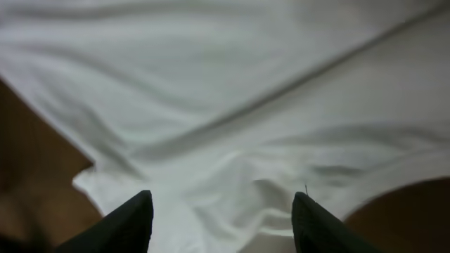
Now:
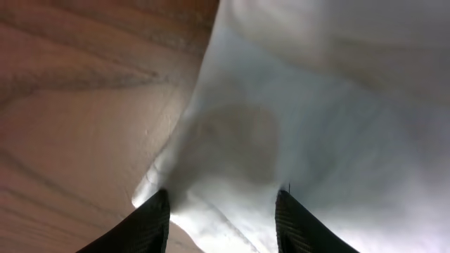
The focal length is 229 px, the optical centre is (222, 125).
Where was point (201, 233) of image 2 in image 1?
out of view
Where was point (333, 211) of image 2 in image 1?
out of view
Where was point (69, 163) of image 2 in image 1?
out of view
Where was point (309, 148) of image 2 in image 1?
out of view
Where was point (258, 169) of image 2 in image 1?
out of view
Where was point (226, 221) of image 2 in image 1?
out of view
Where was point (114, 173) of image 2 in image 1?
out of view
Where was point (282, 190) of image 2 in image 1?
on the gripper
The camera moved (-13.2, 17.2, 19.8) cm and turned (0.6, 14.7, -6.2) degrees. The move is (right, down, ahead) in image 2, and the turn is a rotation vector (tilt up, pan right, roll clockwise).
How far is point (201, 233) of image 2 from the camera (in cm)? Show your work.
Same point in image 1: out of view, so can't triangulate
Depth by eye ≈ 10.6 cm
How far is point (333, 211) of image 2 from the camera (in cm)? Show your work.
Same point in image 1: out of view, so can't triangulate
Depth by eye ≈ 9.4 cm
